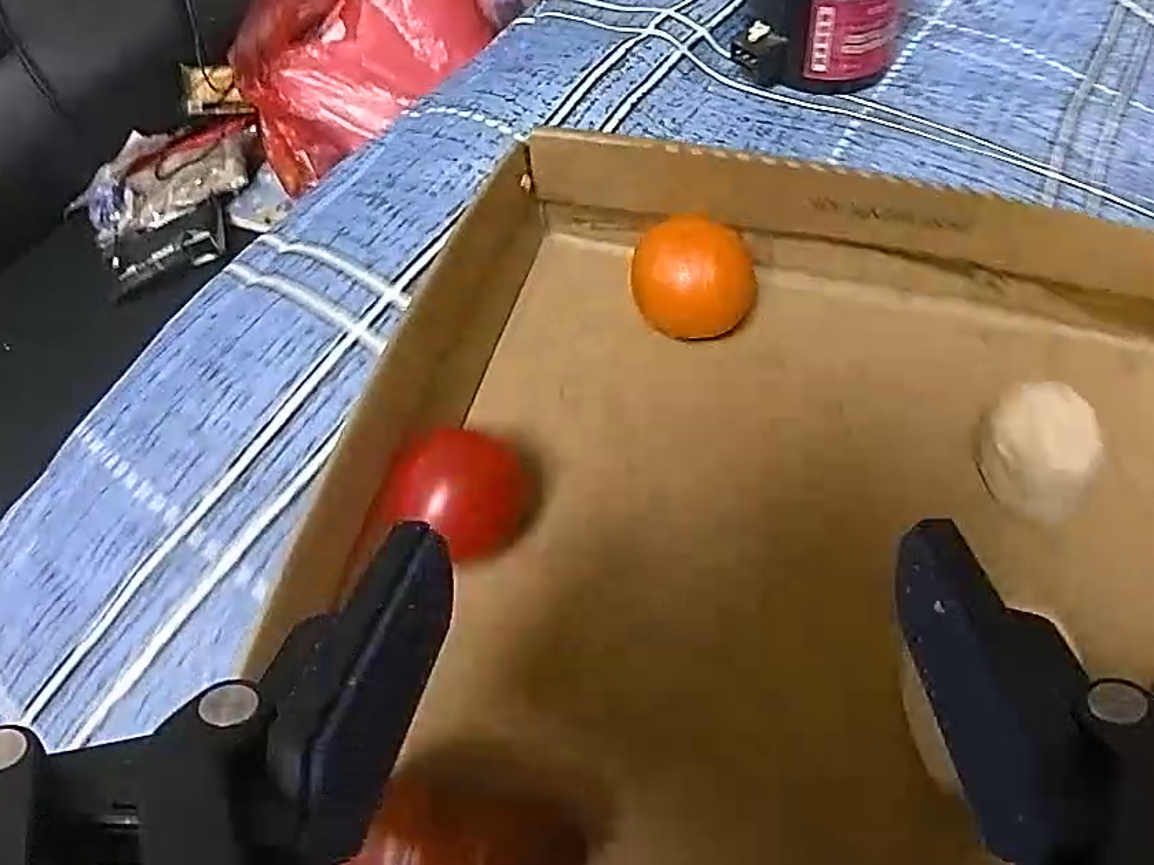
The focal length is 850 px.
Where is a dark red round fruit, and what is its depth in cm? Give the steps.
Position in the image: (457, 483)
Endpoints: (393, 462), (521, 520)
Span in the image = √((521 − 393)² + (520 − 462)²) = 141 px
Physical span ≈ 3.0 cm
Distance from the camera = focal length × physical span ÷ span in the image = 850 × 3.0 ÷ 141 = 18.1 cm
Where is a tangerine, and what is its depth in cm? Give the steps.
Position in the image: (695, 285)
Endpoints: (630, 277), (755, 277)
Span in the image = 755 − 630 = 125 px
Physical span ≈ 3.2 cm
Distance from the camera = focal length × physical span ÷ span in the image = 850 × 3.2 ÷ 125 = 21.8 cm
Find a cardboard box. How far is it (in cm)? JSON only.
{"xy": [687, 631], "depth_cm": 17.6}
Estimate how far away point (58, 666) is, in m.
0.151
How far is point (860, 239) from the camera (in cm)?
22.6
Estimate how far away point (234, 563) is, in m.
0.177
